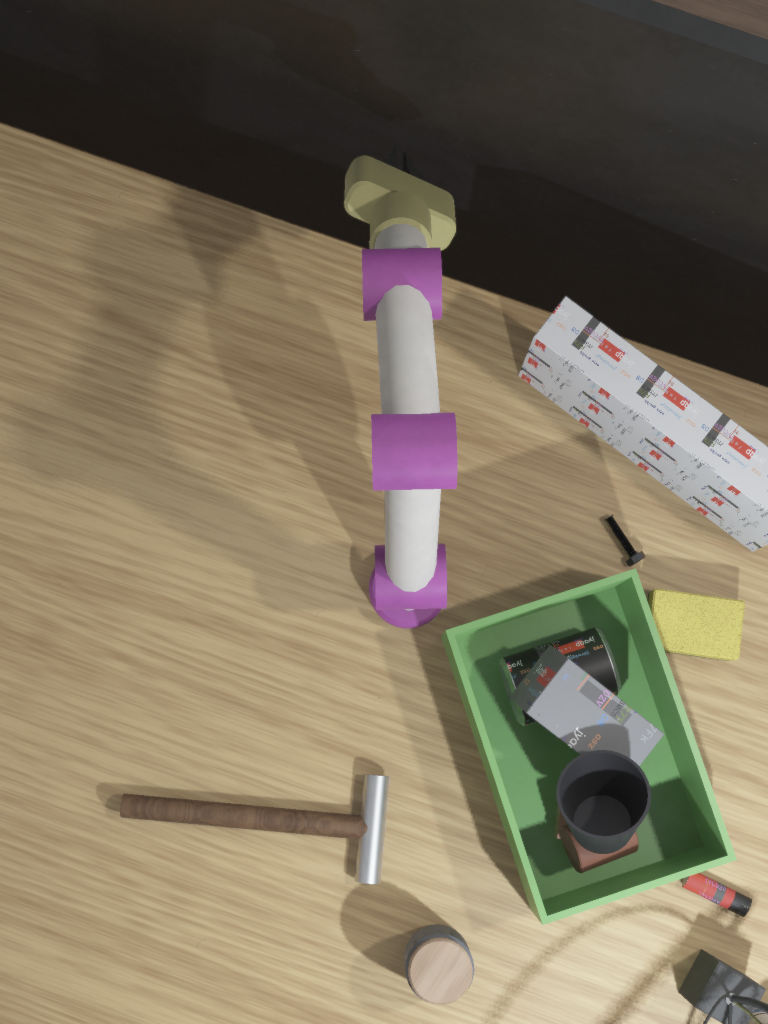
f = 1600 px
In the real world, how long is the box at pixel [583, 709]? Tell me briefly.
The estimate for the length of the box at pixel [583, 709] is 0.14 metres.
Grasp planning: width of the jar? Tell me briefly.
In reality, the jar is 0.07 metres wide.
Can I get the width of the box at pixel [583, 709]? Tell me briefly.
The estimated width of the box at pixel [583, 709] is 0.07 metres.
